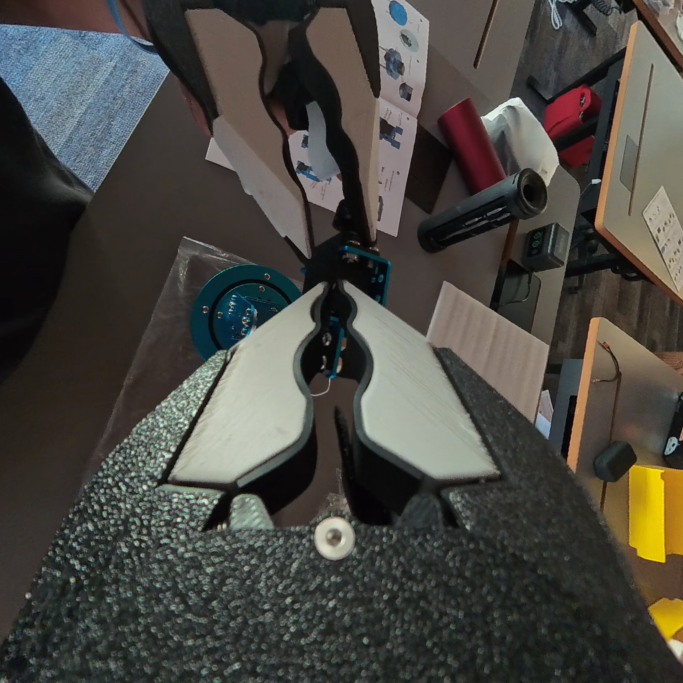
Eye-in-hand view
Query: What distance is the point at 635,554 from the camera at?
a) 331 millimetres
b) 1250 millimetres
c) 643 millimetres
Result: b
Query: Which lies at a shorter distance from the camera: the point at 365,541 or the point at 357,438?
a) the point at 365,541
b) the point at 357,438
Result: a
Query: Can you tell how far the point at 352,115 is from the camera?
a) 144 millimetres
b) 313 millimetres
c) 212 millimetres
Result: a
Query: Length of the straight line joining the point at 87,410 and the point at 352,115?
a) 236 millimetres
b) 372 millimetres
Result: b
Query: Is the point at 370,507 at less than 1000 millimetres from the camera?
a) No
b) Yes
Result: b
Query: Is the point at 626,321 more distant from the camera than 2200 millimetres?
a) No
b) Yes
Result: b
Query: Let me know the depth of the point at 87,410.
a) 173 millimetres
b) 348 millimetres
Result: b
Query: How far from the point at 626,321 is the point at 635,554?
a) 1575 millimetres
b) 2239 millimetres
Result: b
